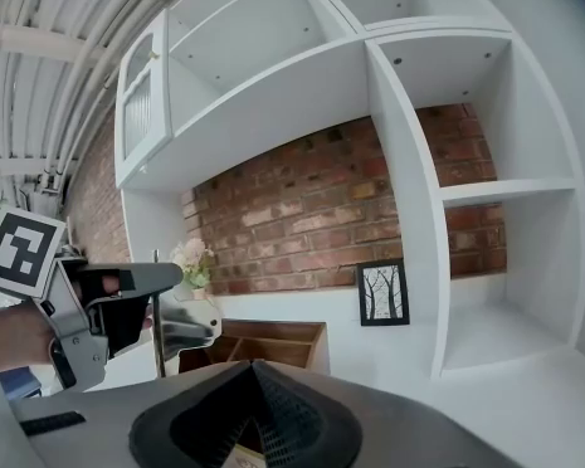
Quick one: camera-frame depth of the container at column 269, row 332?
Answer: 24.6 centimeters
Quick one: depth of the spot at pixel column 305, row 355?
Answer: 18.2 centimeters
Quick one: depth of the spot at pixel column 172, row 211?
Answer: 62.3 centimeters
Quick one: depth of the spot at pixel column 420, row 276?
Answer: 30.4 centimeters
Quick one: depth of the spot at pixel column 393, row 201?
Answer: 51.2 centimeters
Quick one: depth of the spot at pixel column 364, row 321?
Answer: 42.9 centimeters
